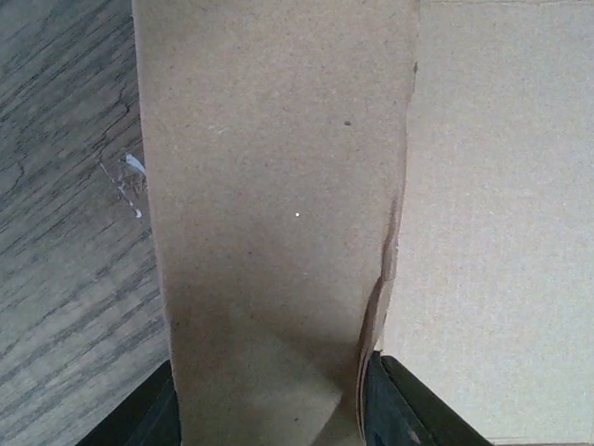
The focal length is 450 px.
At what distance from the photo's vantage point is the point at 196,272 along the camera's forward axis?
0.261 feet

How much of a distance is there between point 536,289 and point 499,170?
0.165 feet

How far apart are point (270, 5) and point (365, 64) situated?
19 mm

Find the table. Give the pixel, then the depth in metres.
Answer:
[10, 229], 0.161 metres

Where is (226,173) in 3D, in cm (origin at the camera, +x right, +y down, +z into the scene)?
(-1.2, -0.8, 7.6)

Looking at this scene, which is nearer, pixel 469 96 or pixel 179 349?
pixel 179 349

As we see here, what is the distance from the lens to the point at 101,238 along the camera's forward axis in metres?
0.163

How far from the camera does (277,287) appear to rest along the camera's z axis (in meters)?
0.083

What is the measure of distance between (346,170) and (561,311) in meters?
0.148

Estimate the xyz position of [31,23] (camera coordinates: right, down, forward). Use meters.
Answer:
(-0.092, -0.069, 0.150)

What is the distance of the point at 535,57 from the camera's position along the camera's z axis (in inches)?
6.48

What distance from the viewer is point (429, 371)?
0.180m

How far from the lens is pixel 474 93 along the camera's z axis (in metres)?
0.166

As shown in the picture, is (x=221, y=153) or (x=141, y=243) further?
(x=141, y=243)

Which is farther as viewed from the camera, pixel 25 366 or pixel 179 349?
pixel 25 366

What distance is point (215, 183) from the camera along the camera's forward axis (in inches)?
3.00

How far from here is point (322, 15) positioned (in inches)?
2.90

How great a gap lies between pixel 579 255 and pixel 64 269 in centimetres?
19.9
